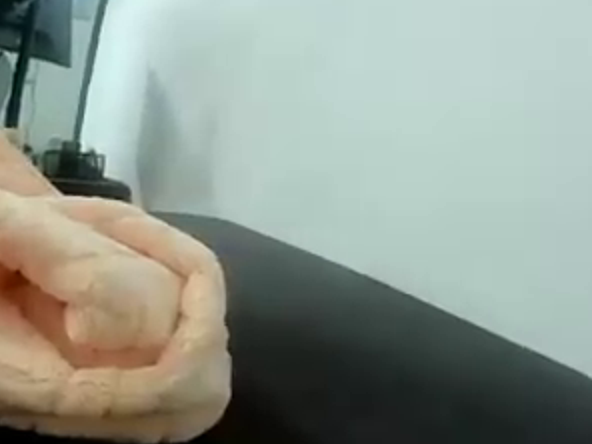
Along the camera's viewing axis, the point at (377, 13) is 57.0cm out.
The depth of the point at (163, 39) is 127.4cm.
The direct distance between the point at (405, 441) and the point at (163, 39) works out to 140.3cm.
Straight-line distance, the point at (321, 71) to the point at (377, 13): 14.1cm.
